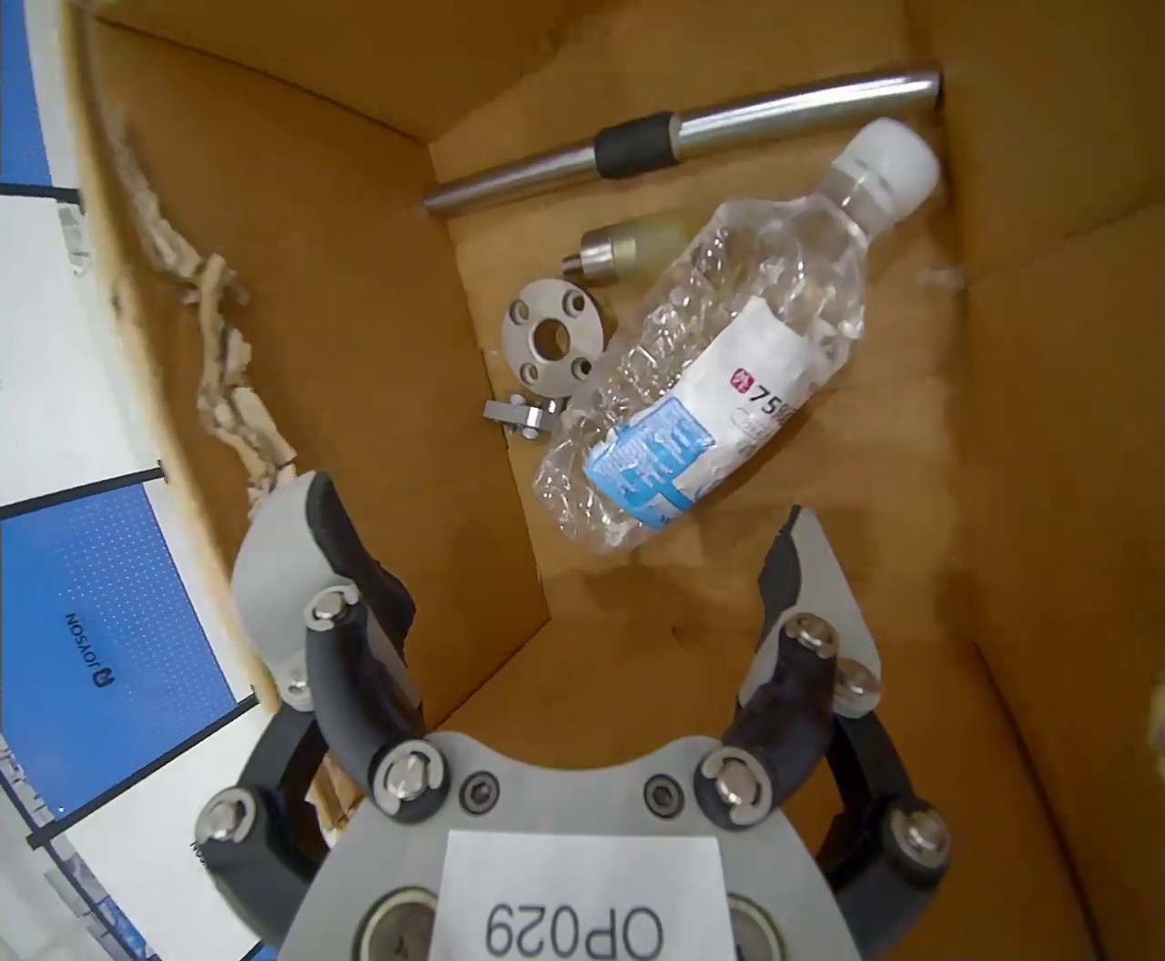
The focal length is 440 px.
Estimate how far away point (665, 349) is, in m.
0.17
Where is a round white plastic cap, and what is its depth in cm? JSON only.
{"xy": [887, 158], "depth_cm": 13.6}
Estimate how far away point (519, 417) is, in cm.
23.2
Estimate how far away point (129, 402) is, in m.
2.01
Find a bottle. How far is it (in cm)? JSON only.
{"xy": [754, 318], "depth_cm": 14.6}
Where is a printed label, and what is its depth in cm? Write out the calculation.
Pixel: (746, 385)
Opposite edges: (618, 502), (797, 334)
Span in the image = √((797 − 618)² + (502 − 334)²) = 245 px
Physical span ≈ 8.7 cm
Depth = focal length × physical span ÷ span in the image = 440 × 8.7 ÷ 245 = 15.6 cm
